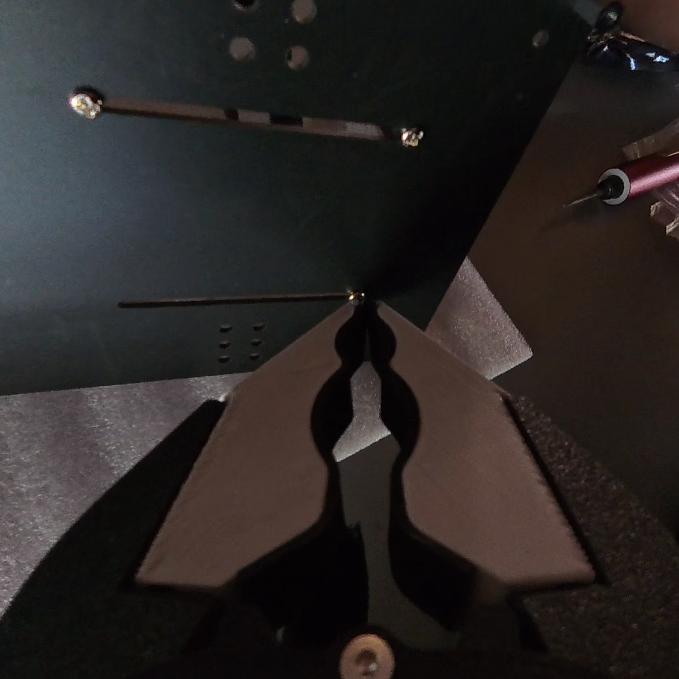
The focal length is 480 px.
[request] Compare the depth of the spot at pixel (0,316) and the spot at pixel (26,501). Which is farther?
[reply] Probably the spot at pixel (26,501).
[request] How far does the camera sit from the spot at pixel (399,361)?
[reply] Its depth is about 4.1 in.
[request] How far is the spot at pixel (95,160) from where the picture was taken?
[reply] 4.0 in from the camera.
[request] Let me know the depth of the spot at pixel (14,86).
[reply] Somewhere near 3.4 in.
